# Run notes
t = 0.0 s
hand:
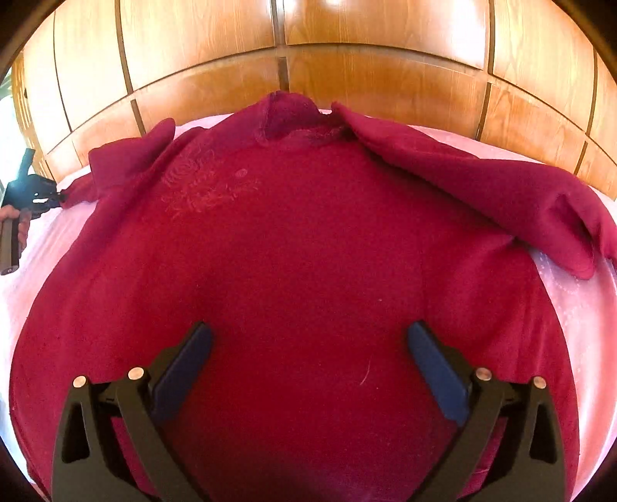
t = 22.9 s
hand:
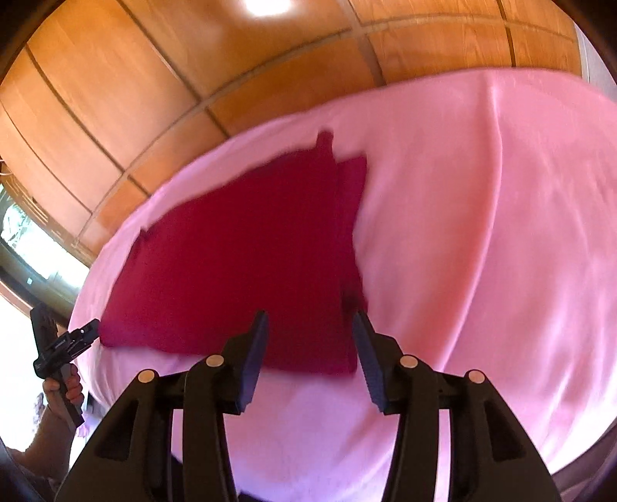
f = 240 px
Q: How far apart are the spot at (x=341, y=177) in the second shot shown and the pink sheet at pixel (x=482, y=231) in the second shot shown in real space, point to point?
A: 14.4 cm
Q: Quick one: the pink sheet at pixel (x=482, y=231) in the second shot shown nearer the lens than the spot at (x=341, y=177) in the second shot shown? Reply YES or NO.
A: YES
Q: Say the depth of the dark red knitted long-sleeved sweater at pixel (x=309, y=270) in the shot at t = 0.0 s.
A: 13.6 cm
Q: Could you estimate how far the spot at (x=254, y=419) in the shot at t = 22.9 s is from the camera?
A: 15.0 cm
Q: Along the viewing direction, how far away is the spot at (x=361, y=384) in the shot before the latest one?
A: 9.8 cm
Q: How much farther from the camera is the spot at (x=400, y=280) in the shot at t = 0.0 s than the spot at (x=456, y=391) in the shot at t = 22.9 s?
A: 6.6 cm
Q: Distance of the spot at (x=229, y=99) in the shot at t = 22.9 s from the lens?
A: 43.5 cm
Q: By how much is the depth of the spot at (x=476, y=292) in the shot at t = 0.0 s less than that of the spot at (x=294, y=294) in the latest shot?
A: 6.6 cm
